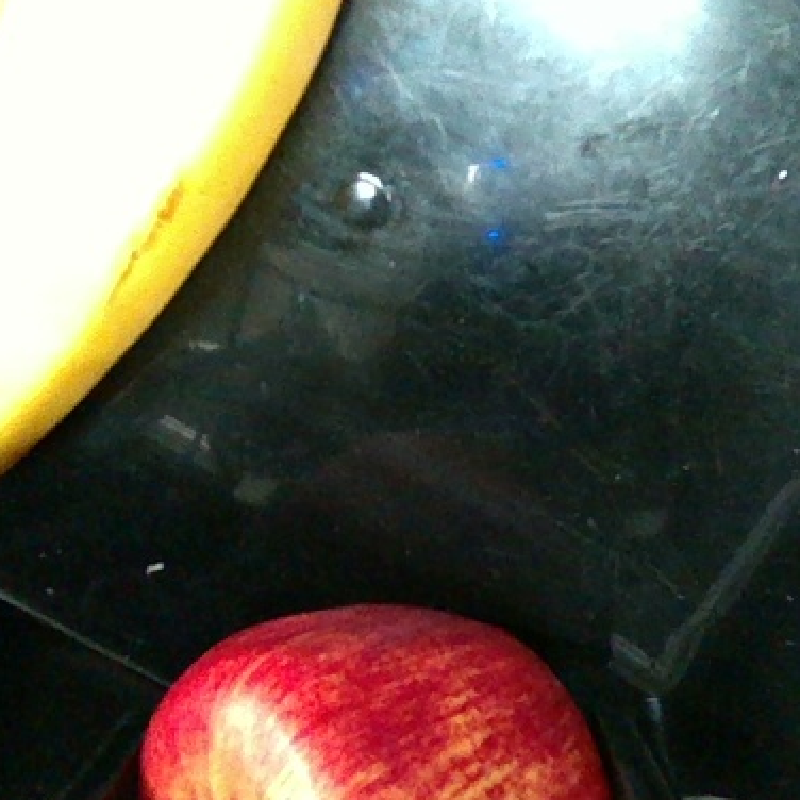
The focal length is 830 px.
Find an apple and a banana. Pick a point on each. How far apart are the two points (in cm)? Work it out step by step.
Apple: at (356, 764), depth: about 10.9 cm
Banana: at (158, 37), depth: about 10.0 cm
Difference in the image plane: about 9.5 cm
Depth difference = 10.9 - 10.0 = 0.9 cm
Straight-line distance = sqrt(difference in the image plane^2 + depth difference^2) = sqrt(9.5^2 + 0.9^2) = 9.5 cm
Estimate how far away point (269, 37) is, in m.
0.103
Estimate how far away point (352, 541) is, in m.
0.161
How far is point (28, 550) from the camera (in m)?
0.169
